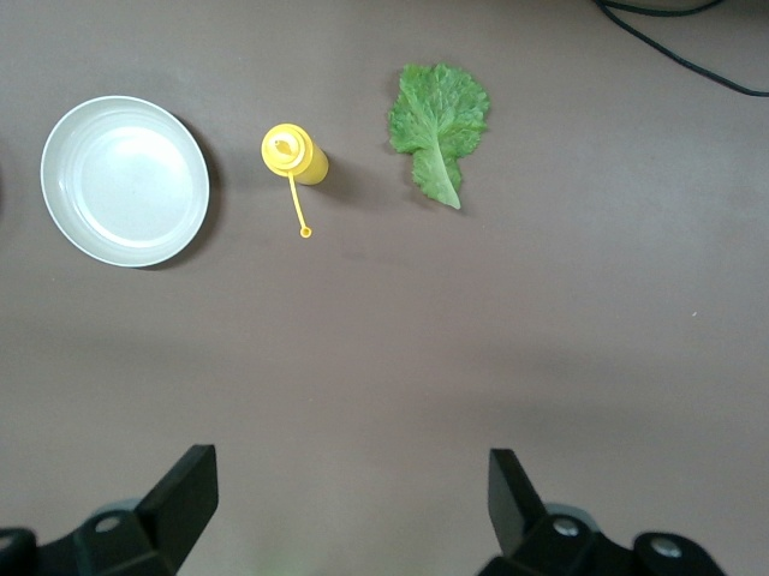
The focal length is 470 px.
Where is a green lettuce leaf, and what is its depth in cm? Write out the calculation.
Position in the image: (439, 111)
Endpoints: (416, 182), (455, 67)
Apparent span = √((455 - 416)² + (182 - 67)²) = 121 px
Real span ≈ 14.1 cm
Depth = focal length · real span / apparent span = 470 · 14.1 / 121 = 54.8 cm
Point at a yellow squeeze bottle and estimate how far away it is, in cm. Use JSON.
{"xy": [292, 155], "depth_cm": 42.0}
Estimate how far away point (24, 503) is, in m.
0.643
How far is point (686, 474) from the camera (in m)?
0.632
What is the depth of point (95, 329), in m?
0.603
